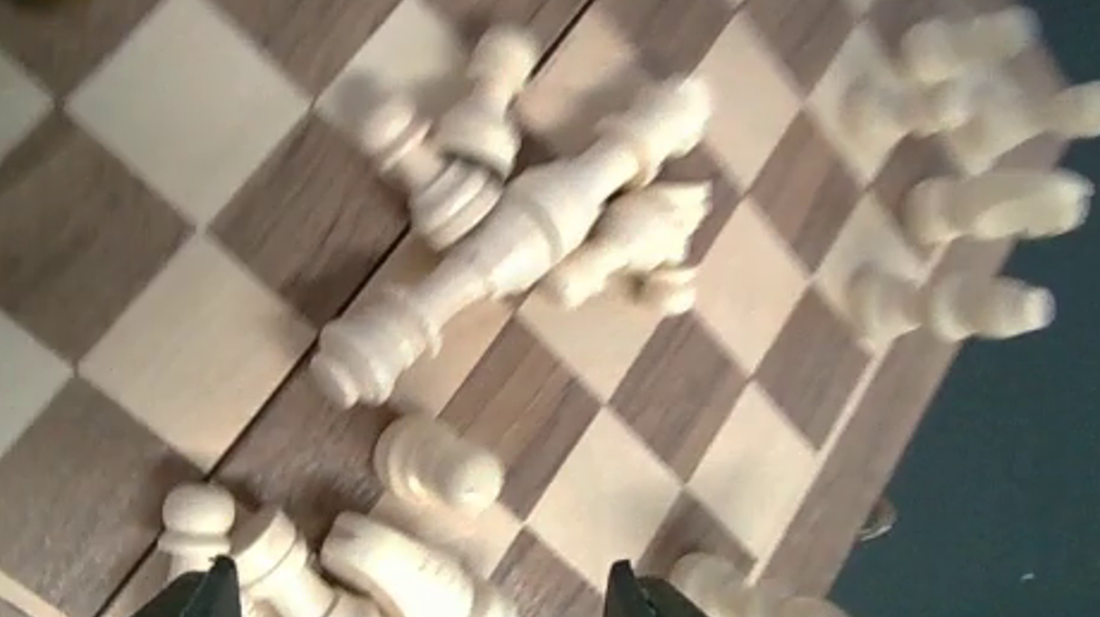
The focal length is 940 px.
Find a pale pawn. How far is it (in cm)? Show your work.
Location: (1007, 202)
Opposite edges: (996, 170), (1000, 237)
Size in pixels = sqrt((1000 - 996)**2 + (237 - 170)**2) = 67 px
True size ~ 1.6 cm
Distance from the camera = focal length * true size / size in pixels = 940 * 1.6 / 67 = 22.4 cm
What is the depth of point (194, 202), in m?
0.158
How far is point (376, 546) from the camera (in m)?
0.158
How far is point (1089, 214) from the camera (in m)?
0.323
